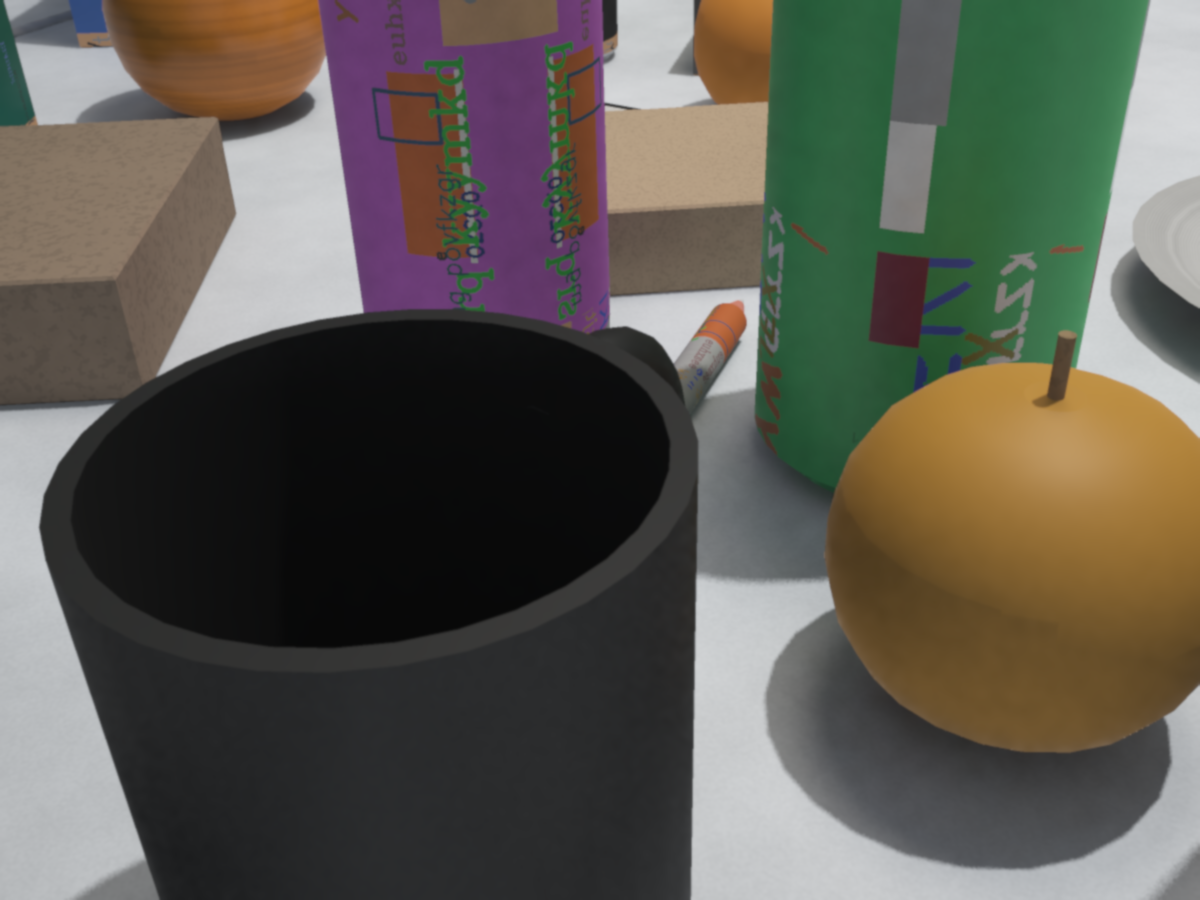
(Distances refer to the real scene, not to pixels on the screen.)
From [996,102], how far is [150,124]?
10.67 inches

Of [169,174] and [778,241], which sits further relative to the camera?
[169,174]

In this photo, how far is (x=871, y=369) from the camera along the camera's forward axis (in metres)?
0.238

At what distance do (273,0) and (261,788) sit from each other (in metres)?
0.391

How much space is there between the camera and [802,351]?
24.7 centimetres

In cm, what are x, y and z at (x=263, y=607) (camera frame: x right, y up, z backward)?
(-4.6, -2.2, -17.3)

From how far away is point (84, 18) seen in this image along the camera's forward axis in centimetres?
57.7

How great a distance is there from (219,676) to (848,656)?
0.457 feet

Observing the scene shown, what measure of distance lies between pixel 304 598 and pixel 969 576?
0.093 metres

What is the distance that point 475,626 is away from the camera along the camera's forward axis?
0.110 m

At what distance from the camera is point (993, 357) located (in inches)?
9.18

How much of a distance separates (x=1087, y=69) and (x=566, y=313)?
0.120 m

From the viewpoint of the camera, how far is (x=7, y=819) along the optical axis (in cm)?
19.7

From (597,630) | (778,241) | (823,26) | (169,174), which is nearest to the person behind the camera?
(597,630)

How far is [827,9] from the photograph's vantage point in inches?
8.33

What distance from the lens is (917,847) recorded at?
187 mm

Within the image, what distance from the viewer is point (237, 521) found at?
6.45 inches

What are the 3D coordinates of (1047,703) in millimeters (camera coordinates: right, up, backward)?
(62, -35, -175)

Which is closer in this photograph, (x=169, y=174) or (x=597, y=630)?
(x=597, y=630)

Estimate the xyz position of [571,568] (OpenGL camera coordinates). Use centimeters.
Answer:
(-0.4, -1.6, -17.5)

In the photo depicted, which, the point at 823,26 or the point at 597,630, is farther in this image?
the point at 823,26

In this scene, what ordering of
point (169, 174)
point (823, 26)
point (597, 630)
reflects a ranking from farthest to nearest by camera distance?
point (169, 174)
point (823, 26)
point (597, 630)

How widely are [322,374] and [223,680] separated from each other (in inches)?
2.44
